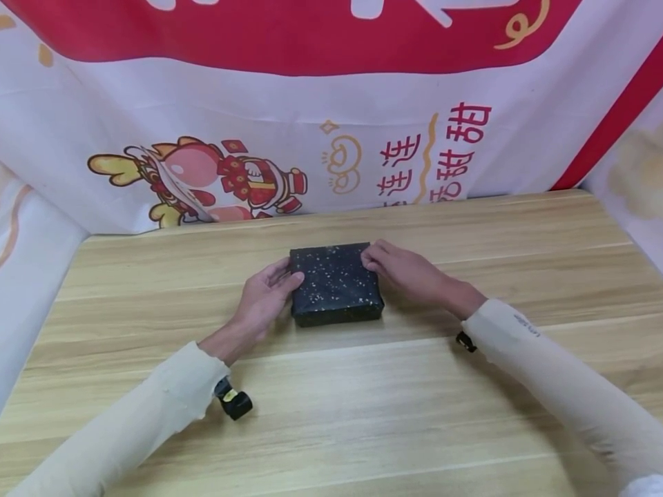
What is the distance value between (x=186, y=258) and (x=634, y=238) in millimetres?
810

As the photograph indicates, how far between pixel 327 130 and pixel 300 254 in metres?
0.211

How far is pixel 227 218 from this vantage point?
0.673 meters

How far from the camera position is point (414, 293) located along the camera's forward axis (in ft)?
1.406

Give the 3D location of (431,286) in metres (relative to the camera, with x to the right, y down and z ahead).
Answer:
(0.129, 0.054, 0.425)

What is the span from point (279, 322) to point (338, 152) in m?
0.313

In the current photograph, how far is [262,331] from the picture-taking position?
43.3 cm

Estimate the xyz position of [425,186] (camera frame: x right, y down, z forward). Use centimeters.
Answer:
(17.9, -13.2, 62.5)

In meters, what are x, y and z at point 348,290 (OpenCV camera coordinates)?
(0.024, 0.067, 0.474)

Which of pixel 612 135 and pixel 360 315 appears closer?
pixel 360 315

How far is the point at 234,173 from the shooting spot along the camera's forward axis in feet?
1.929

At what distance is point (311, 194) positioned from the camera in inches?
24.52

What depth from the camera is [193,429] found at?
44.0 cm

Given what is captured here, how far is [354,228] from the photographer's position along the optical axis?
62.4cm

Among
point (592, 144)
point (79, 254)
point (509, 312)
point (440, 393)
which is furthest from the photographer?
point (79, 254)

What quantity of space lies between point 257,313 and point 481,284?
1.175 ft

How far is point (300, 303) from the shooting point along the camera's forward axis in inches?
18.52

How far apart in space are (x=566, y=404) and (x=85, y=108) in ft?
2.275

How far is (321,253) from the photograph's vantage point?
0.522m

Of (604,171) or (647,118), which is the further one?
(604,171)

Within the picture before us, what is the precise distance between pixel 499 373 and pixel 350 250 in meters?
0.287

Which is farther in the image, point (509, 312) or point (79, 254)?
point (79, 254)

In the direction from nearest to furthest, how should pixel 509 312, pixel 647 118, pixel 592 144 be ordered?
pixel 509 312, pixel 647 118, pixel 592 144
